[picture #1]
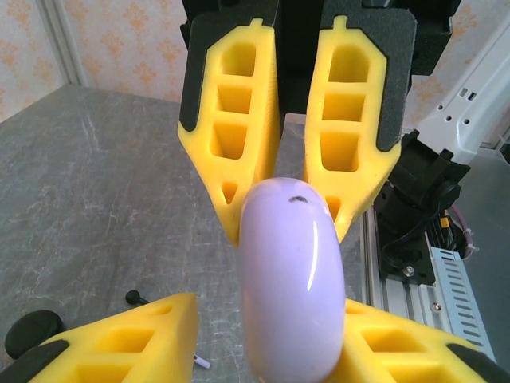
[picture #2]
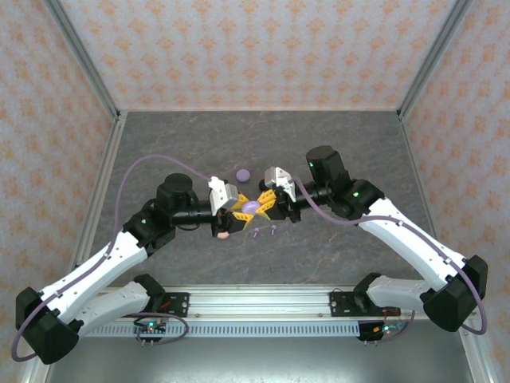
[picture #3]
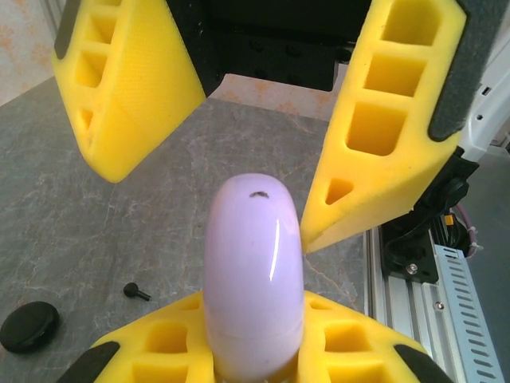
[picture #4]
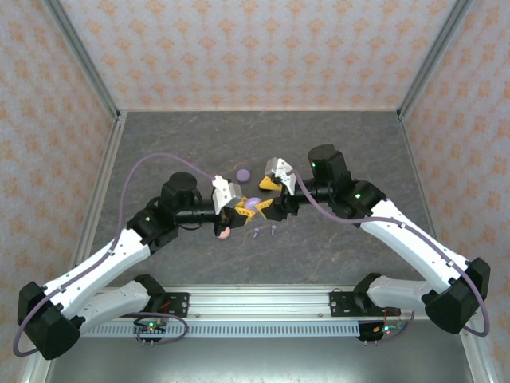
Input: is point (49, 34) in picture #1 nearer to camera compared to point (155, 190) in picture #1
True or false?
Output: false
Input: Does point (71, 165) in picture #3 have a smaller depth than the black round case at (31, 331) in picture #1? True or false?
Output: false
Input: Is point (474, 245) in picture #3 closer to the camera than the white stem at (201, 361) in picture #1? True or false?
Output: false
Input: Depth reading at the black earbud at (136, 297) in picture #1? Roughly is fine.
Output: approximately 14 inches
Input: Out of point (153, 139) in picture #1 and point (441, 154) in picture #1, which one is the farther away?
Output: point (153, 139) in picture #1
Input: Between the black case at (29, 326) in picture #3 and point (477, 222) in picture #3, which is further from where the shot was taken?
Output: point (477, 222) in picture #3
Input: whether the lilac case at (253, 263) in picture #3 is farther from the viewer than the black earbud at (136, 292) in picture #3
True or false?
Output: false
